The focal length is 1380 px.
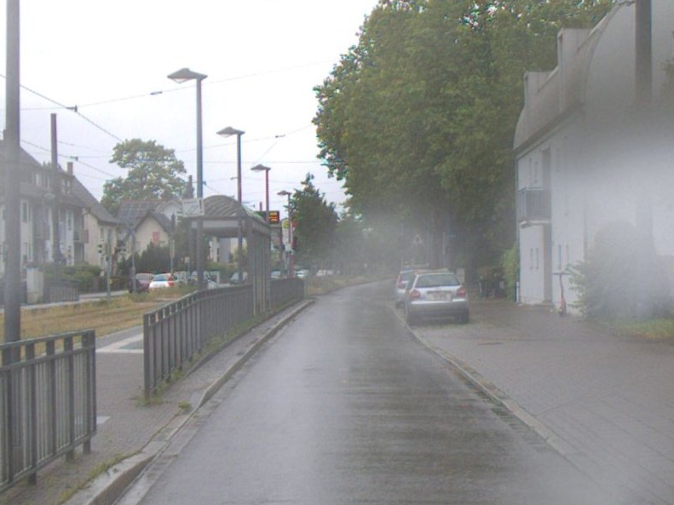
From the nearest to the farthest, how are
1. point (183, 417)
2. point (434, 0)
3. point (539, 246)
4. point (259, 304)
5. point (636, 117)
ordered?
1. point (183, 417)
2. point (636, 117)
3. point (259, 304)
4. point (539, 246)
5. point (434, 0)

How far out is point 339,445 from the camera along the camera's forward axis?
1207 centimetres

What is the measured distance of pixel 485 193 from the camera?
60.3 metres

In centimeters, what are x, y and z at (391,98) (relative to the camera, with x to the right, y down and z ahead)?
(238, -637, 5969)

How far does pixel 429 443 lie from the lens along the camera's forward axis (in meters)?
12.4

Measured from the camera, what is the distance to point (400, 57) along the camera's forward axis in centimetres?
6018

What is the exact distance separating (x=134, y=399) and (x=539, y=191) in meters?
31.3

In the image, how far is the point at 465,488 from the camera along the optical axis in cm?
995

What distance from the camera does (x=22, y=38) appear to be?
9831 mm

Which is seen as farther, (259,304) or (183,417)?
(259,304)

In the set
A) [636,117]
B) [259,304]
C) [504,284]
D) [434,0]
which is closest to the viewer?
[636,117]

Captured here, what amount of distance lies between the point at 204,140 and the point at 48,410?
1451 centimetres

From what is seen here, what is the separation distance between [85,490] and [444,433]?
499cm

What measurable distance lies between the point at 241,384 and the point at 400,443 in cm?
597

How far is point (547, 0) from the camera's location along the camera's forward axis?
6343 centimetres

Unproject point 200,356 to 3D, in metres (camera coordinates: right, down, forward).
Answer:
(-2.03, 1.49, 20.65)

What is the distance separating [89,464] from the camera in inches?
405

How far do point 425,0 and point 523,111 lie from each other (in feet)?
26.9

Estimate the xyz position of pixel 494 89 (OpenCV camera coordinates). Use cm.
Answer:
(694, -684, 6052)

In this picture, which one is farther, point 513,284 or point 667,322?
point 513,284

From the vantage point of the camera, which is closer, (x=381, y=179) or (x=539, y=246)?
(x=539, y=246)

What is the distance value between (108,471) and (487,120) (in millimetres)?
48549

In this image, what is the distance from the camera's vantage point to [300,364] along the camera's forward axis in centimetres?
2129
